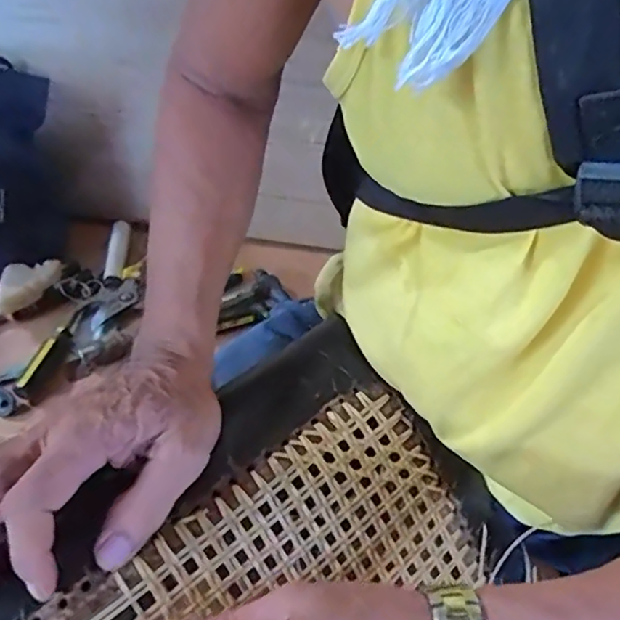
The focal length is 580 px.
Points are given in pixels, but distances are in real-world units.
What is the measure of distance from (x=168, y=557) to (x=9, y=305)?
1.365 ft

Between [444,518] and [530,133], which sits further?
[444,518]

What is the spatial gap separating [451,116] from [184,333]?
0.667 feet

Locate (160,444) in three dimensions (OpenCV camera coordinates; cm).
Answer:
(-7.8, 7.1, 30.6)

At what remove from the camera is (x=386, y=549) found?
14.08 inches

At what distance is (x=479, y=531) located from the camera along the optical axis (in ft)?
1.304

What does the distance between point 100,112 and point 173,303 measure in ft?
1.469

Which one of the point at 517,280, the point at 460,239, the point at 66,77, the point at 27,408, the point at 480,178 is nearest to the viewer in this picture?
the point at 480,178

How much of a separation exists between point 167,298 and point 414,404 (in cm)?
17.0

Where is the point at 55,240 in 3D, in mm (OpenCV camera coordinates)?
(-298, -81, 681)

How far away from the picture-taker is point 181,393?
329mm

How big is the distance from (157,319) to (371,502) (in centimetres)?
17.6

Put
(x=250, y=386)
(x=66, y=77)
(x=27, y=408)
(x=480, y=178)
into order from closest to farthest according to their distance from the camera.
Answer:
(x=480, y=178) < (x=250, y=386) < (x=27, y=408) < (x=66, y=77)

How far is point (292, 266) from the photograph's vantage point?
0.713 metres

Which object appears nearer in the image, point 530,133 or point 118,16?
point 530,133

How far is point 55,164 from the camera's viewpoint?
0.676 metres

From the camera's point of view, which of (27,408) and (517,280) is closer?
(517,280)

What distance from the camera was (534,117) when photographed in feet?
0.675

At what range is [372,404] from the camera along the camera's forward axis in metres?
0.380

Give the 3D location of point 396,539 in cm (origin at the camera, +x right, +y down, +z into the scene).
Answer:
(5.4, 14.3, 36.2)

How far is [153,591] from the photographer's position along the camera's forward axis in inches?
11.61

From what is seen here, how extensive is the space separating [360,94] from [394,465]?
227mm

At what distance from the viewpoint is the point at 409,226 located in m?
0.343
